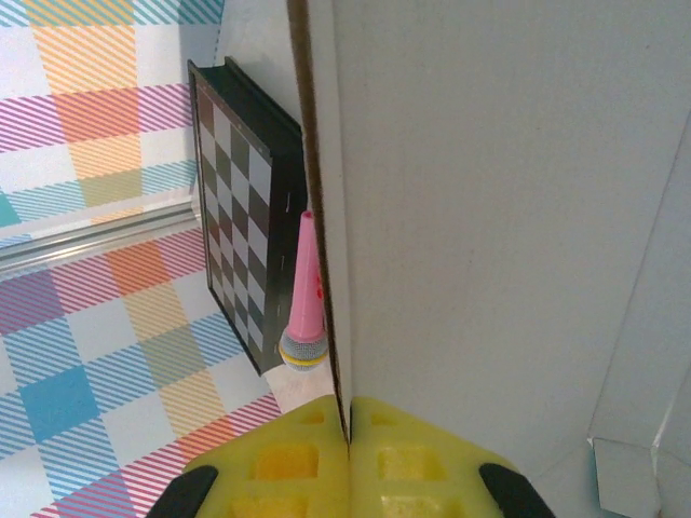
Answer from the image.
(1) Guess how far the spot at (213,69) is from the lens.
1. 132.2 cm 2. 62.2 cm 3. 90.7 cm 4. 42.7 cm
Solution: 4
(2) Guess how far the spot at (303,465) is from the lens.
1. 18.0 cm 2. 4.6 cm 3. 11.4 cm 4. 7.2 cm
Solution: 4
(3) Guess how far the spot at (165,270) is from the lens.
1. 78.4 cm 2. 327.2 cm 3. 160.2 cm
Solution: 1
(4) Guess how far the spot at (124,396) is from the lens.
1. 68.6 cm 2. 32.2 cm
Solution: 1
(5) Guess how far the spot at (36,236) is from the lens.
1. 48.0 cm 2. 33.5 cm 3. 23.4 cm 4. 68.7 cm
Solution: 4
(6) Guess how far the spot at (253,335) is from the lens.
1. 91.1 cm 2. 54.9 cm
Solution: 2
